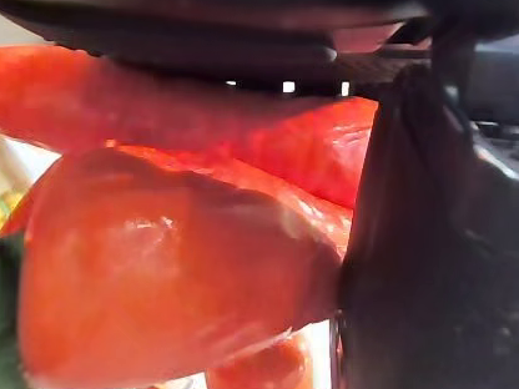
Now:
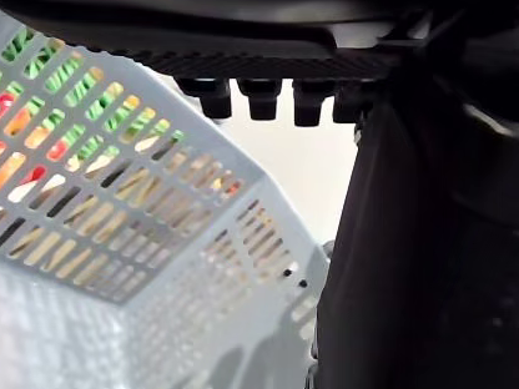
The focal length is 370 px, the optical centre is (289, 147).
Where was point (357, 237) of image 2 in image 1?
on the gripper
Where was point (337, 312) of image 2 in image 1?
on the gripper
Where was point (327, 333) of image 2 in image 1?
on the gripper
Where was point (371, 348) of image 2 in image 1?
on the gripper
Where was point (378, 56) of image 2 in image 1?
on the gripper
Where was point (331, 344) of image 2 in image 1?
on the gripper
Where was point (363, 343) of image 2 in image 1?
on the gripper
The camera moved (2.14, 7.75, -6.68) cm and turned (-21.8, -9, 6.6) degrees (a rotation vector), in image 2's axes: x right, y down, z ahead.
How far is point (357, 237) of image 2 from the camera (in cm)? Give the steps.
In image 1: it moves with the camera, so can't triangulate
Estimated depth ≈ 6.4 cm
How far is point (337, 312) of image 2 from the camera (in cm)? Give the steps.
In image 1: it moves with the camera, so can't triangulate
Estimated depth ≈ 7.1 cm
